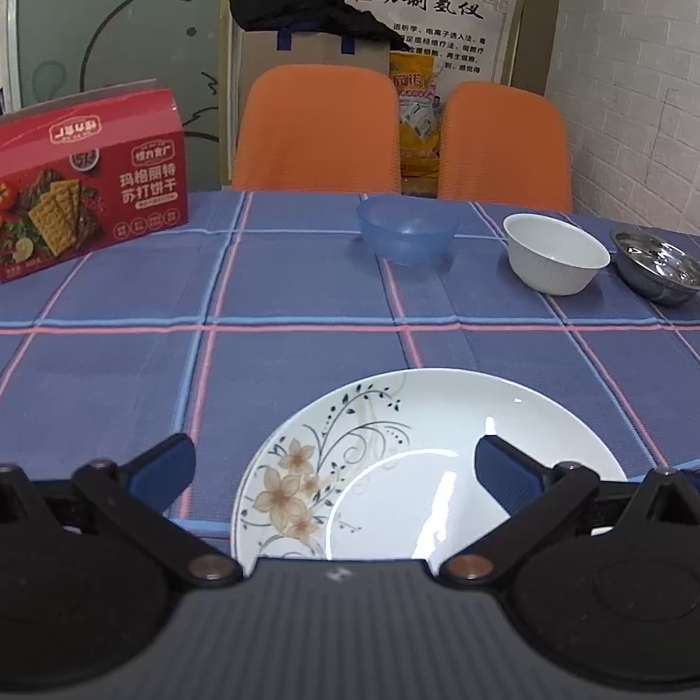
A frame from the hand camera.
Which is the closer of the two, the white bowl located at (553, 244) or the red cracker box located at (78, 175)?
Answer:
the red cracker box
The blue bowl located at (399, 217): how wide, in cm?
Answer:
approx. 8.9 centimetres
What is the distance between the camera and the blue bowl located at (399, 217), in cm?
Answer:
approx. 45.4 centimetres
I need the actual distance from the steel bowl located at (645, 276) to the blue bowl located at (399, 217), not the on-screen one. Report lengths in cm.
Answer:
approx. 28.1 centimetres
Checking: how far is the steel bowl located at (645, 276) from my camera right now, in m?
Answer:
approx. 0.392 metres
